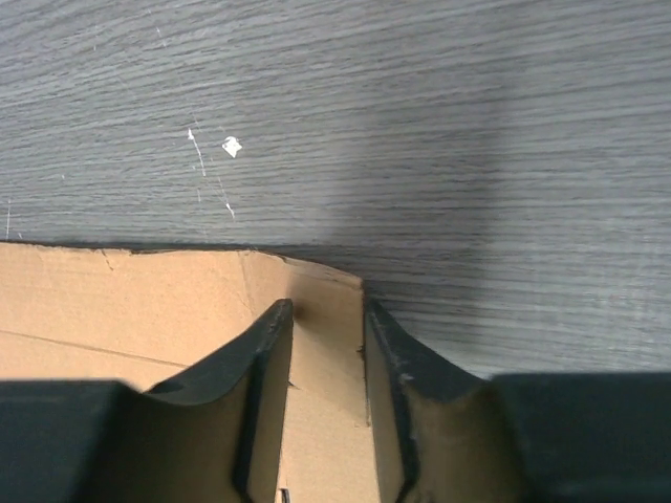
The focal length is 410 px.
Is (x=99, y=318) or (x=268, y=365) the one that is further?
(x=99, y=318)

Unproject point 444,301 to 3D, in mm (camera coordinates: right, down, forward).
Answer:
(38, 15, 138)

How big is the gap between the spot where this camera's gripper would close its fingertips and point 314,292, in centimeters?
0.9

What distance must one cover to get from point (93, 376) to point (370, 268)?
18.1 centimetres

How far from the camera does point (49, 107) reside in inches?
7.27

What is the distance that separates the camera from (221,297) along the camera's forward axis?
0.175m

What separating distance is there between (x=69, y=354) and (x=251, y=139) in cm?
17.6

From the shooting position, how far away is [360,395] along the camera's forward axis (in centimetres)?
16.2

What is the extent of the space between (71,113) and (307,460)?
0.188 meters

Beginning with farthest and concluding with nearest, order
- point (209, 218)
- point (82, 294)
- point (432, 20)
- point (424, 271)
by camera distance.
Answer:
point (82, 294) → point (209, 218) → point (424, 271) → point (432, 20)

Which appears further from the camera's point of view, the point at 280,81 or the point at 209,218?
the point at 209,218

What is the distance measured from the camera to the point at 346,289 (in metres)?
0.151

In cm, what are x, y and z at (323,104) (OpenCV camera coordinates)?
(-0.2, -5.0, 13.4)

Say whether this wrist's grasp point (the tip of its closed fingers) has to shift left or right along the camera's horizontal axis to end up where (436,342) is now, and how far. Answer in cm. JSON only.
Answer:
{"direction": "right", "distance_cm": 3.9}

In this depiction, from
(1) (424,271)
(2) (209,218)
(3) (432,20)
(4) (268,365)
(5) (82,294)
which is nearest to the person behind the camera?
(4) (268,365)

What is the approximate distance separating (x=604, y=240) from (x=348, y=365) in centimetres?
9.5

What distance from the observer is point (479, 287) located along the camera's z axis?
0.432ft

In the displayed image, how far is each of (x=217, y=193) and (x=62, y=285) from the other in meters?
0.119

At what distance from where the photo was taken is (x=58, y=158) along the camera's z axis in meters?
0.193

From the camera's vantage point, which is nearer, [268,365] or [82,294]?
[268,365]

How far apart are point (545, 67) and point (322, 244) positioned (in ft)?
0.283

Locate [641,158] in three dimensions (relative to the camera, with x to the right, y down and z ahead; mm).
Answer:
(80, -25, 105)

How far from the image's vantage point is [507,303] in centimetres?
13.0

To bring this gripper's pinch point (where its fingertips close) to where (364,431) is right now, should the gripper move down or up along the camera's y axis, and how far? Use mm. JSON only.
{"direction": "down", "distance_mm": 53}

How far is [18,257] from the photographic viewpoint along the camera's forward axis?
0.225 meters

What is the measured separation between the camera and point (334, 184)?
0.141 m

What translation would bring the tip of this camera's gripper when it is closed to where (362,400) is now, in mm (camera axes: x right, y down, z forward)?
(15, 39, 13)
